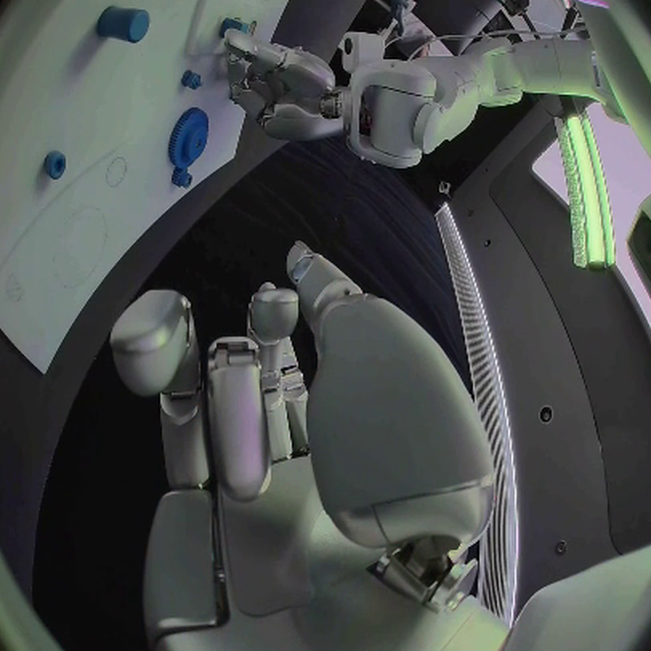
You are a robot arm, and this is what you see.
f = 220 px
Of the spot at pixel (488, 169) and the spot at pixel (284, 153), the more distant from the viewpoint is the spot at pixel (488, 169).
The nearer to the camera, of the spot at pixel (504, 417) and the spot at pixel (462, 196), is the spot at pixel (504, 417).
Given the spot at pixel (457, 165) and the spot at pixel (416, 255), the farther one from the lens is the spot at pixel (457, 165).
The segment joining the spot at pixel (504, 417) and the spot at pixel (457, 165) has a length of 9.0 ft.
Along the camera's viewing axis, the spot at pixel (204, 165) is 0.9 ft out.
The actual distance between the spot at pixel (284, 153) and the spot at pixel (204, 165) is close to 4.2 ft.
